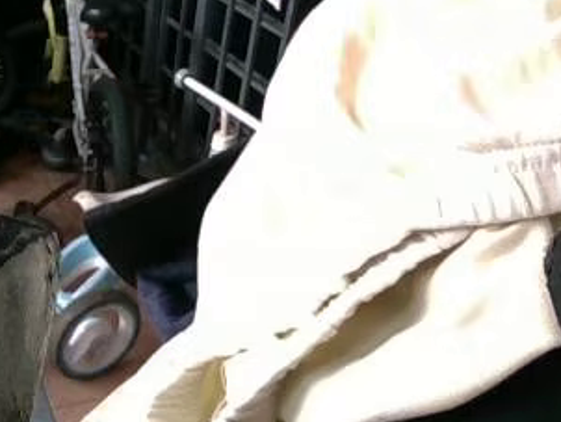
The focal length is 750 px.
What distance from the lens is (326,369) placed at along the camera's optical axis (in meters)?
0.224

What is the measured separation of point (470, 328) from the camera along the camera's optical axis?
0.657 ft

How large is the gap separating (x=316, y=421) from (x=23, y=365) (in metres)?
0.141

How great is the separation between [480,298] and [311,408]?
58 mm

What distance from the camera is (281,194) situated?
259 mm

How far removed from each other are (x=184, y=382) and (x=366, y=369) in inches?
2.87

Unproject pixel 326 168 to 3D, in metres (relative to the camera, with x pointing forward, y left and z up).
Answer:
(0.248, -0.015, 0.014)

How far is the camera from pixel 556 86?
214 mm

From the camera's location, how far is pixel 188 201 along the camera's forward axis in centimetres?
36.9

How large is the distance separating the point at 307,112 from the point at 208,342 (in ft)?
0.280

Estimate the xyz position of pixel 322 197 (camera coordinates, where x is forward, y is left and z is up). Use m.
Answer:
(0.245, -0.013, 0.004)

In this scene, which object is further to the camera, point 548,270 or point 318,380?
point 318,380

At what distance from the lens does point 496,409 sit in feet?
0.650

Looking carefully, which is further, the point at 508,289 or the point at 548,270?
the point at 508,289

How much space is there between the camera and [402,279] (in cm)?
21.6

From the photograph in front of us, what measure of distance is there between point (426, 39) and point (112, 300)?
107.4 cm

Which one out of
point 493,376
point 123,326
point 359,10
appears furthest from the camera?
point 123,326

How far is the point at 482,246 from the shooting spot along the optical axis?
8.02 inches

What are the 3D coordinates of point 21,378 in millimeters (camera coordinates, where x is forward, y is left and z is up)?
(87, 30, -19)

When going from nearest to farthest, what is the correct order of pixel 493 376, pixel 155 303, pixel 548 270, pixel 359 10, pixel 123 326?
pixel 548 270 < pixel 493 376 < pixel 359 10 < pixel 155 303 < pixel 123 326

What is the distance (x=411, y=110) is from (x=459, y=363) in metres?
0.077

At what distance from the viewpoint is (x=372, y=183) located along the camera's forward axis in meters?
0.231

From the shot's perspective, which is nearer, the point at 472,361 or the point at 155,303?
the point at 472,361
